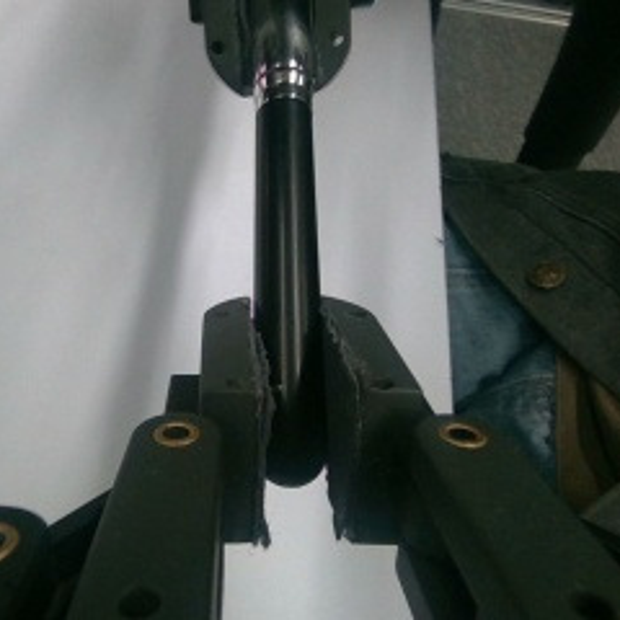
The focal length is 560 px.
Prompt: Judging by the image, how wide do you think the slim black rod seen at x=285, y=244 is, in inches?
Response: 0.4 inches

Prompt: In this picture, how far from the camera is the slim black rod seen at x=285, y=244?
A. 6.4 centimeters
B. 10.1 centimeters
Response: B

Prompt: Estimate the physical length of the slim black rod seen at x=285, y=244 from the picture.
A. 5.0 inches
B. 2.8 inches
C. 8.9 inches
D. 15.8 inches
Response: B

